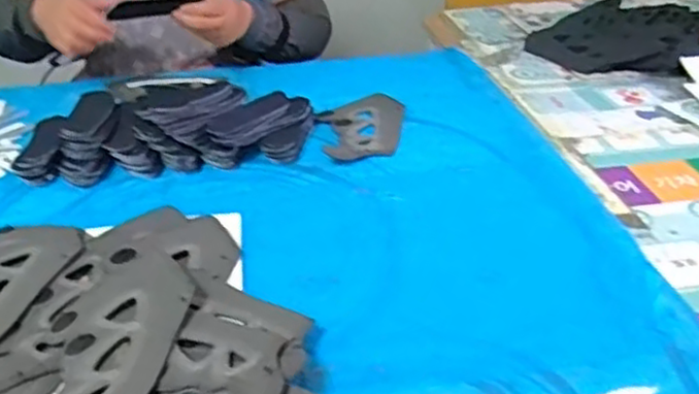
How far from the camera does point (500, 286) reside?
2.202 feet

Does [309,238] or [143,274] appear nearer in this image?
[143,274]

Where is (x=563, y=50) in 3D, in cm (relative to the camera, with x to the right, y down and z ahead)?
(35.7, -24.5, 121.3)

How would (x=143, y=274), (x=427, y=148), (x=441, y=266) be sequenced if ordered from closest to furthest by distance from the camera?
(x=143, y=274)
(x=441, y=266)
(x=427, y=148)

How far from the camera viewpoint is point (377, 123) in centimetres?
99.7

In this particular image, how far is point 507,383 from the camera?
568 mm

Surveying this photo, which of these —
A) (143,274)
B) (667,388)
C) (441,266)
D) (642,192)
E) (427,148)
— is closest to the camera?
(667,388)

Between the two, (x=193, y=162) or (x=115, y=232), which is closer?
(x=115, y=232)

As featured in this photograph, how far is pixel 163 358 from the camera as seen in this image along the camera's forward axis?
56.3 cm

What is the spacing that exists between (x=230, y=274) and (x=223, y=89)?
13.92 inches

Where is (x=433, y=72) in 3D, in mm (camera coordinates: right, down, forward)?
(133, -197, 1149)

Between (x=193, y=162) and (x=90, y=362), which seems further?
(x=193, y=162)

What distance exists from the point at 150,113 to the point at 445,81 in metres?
0.455

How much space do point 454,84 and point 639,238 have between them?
0.441 m

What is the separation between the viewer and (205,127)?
0.895m

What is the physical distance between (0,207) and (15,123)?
0.261 metres

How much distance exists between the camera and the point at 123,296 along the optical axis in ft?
2.030

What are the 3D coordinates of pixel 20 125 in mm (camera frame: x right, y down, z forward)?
(-478, -104, 1054)

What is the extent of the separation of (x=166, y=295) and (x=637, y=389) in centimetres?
38.5

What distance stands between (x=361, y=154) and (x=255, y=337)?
37.9 centimetres

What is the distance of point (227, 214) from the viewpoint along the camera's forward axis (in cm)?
79.1

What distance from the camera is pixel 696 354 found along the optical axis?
0.584m

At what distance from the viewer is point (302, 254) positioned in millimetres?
730
